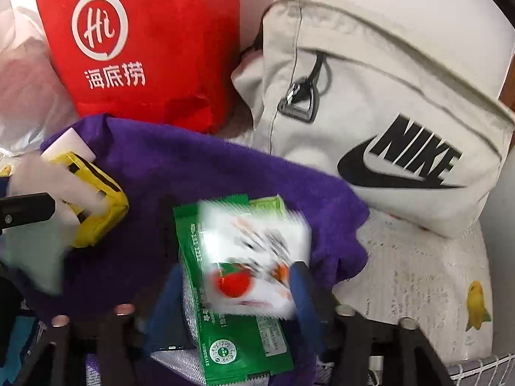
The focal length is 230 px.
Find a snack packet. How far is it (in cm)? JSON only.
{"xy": [252, 254], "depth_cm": 13.8}
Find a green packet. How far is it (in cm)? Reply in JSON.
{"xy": [230, 343], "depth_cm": 12.2}
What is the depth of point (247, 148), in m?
0.202
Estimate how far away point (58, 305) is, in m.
0.141
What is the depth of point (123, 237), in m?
0.184
